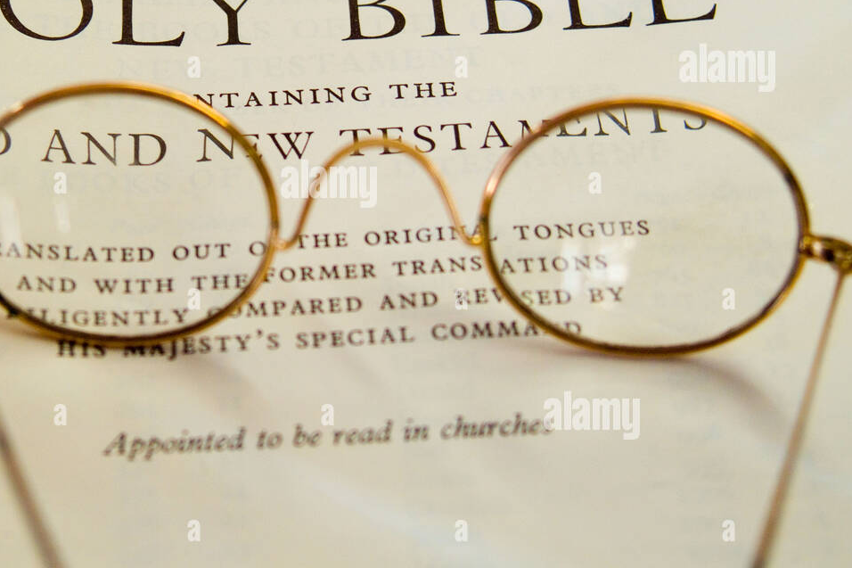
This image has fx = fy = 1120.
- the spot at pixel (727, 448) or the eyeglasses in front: the spot at pixel (727, 448)
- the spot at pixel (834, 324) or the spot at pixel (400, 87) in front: the spot at pixel (834, 324)
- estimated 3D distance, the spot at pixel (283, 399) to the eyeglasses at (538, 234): 4 centimetres
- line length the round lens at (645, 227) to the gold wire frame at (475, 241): 2 centimetres
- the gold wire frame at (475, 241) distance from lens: 15 centimetres
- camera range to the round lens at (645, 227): 15 centimetres
